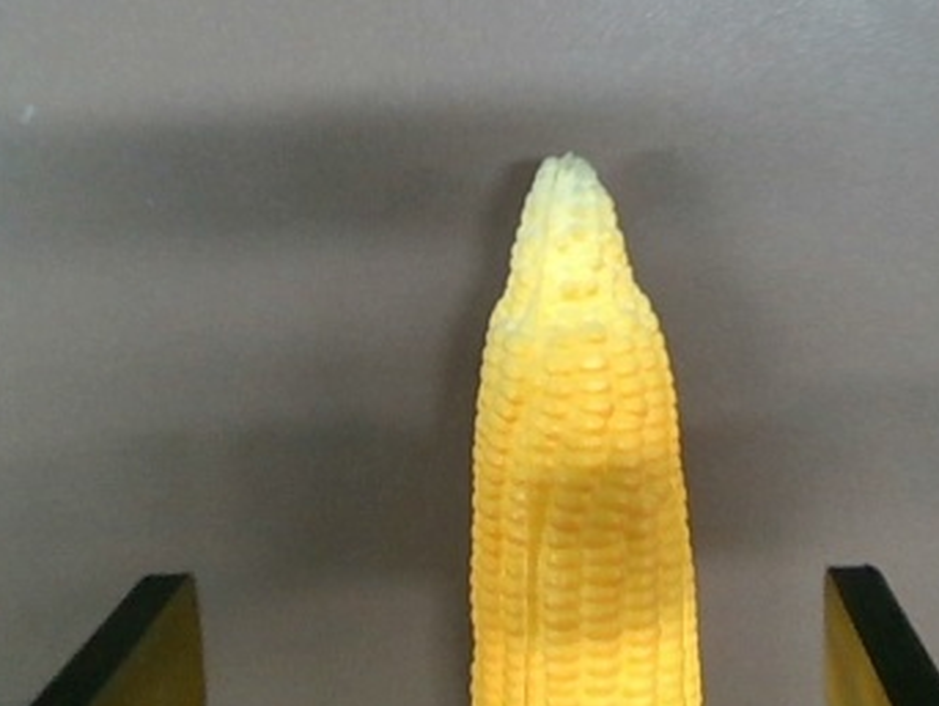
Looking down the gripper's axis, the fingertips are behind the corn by 3.8 cm.
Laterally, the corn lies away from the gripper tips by 1.1 cm to the right.
